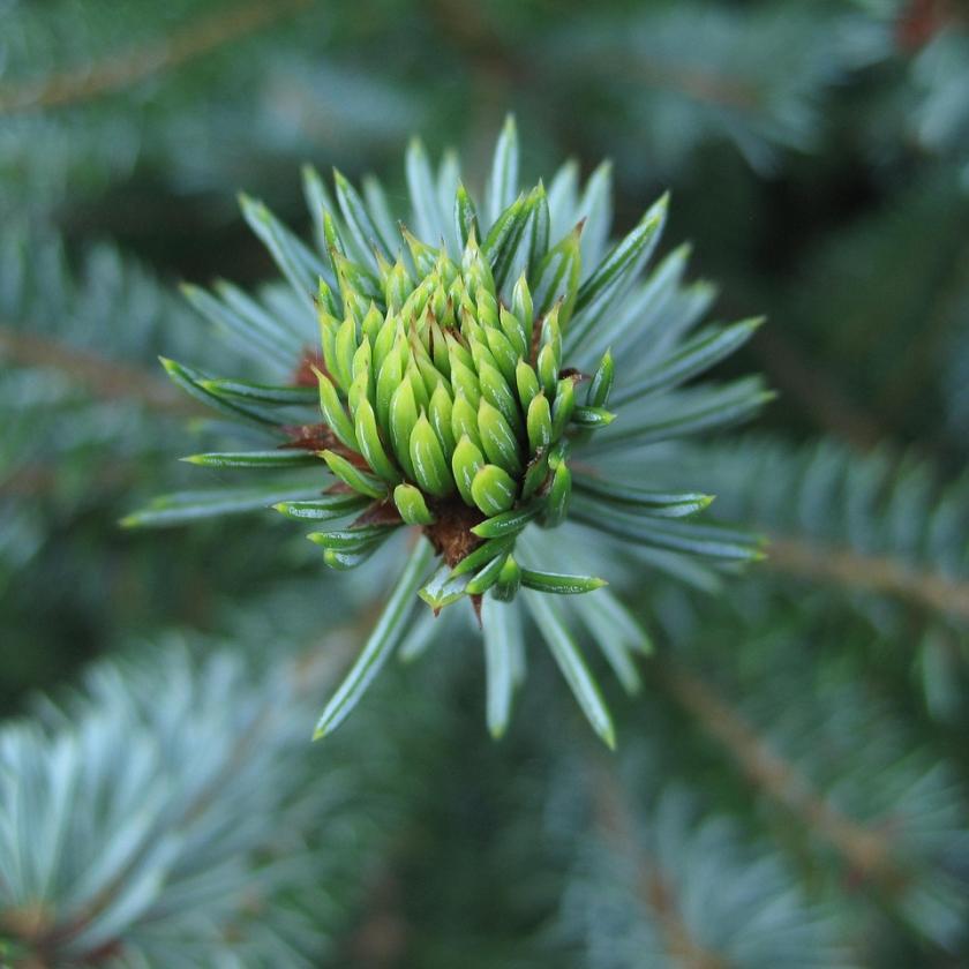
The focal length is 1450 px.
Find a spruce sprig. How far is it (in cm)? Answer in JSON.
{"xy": [477, 396], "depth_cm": 9.9}
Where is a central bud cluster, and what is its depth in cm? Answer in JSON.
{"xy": [444, 387], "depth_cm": 9.9}
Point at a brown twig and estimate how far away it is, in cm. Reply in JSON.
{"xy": [785, 780], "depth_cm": 16.0}
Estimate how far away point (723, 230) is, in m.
0.21
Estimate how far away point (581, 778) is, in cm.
17.0
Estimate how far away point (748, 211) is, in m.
0.21
